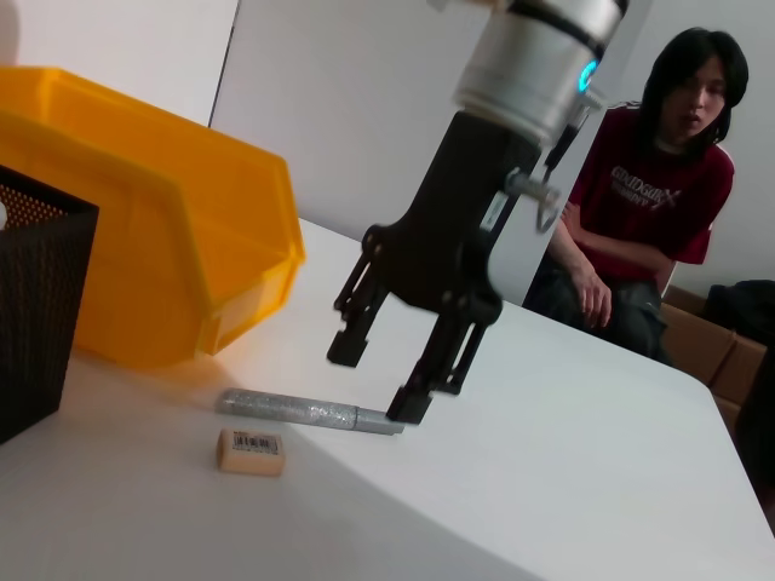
Query: Determine the physical width of the beige eraser at <250, 450>.
Result: Approximately 2.2cm
Query: Need the beige eraser at <250, 450>'s length.
Result: Approximately 3.4cm
Query: What is the Euclidean distance between the silver art knife at <291, 408> and the black pen holder at <30, 314>?
Result: Approximately 15.8cm
Query: whats closer to the camera the silver art knife at <291, 408> or the beige eraser at <250, 450>
Result: The beige eraser
